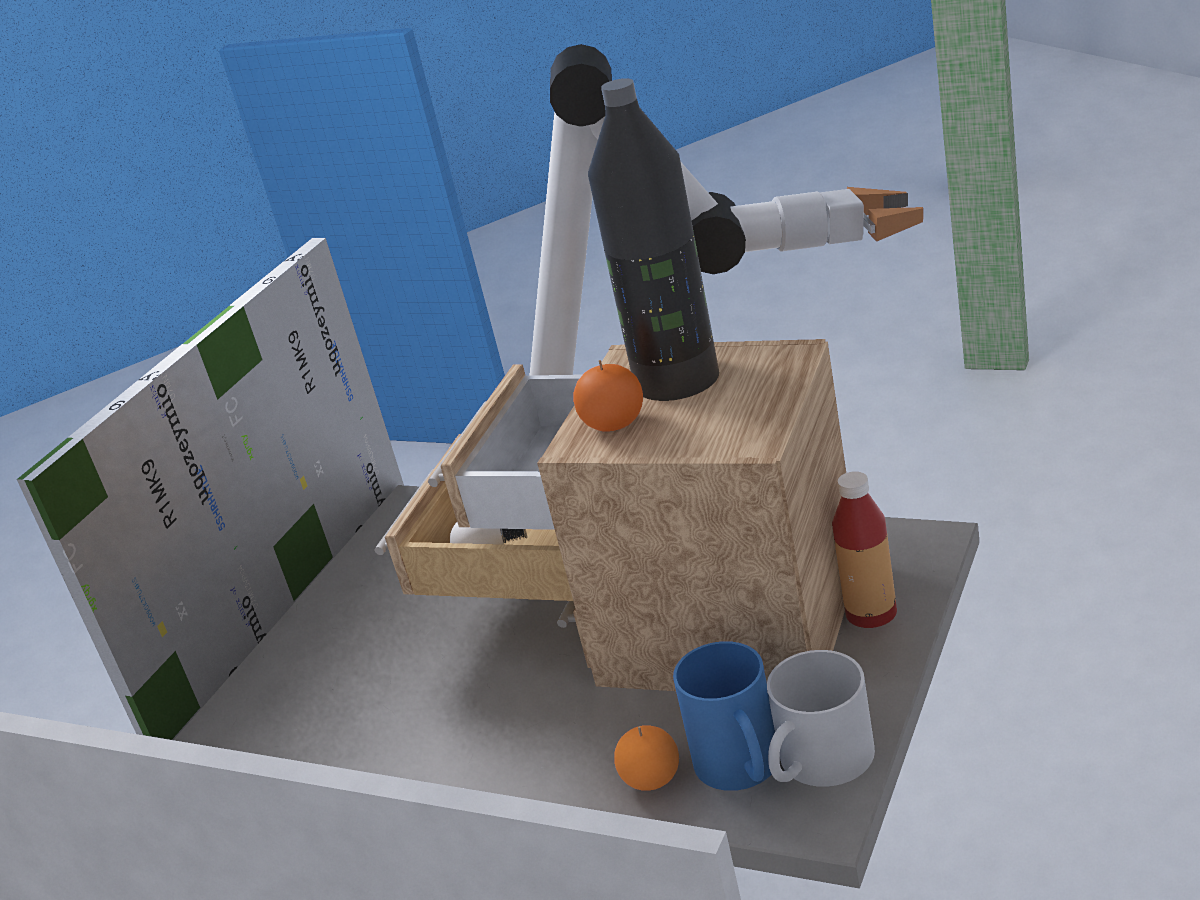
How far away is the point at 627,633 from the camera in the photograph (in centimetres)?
154.0

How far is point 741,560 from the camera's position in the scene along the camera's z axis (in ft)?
4.732

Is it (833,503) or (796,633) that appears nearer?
(796,633)

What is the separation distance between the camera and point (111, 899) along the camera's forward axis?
133.7 cm

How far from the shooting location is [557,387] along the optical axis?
5.450ft

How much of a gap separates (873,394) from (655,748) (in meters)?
2.091

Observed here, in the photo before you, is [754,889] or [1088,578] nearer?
[754,889]

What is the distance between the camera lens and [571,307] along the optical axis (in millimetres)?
1689

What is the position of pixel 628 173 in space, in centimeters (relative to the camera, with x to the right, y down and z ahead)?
(2.6, -25.3, 139.1)

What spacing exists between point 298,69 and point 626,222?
1.967 metres

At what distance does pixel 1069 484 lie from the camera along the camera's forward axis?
295.2 centimetres

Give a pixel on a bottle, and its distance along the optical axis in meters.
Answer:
(651, 251), 1.426 meters

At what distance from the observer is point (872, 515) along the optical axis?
1.528 m

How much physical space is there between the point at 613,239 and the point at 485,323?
1.955 m

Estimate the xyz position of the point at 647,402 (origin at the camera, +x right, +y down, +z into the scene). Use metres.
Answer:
(0.047, -0.047, 1.515)

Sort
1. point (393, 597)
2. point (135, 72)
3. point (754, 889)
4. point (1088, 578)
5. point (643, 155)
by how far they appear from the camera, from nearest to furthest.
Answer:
point (643, 155), point (393, 597), point (754, 889), point (1088, 578), point (135, 72)

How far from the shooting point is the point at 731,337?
376.8cm

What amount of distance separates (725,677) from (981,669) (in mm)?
1221
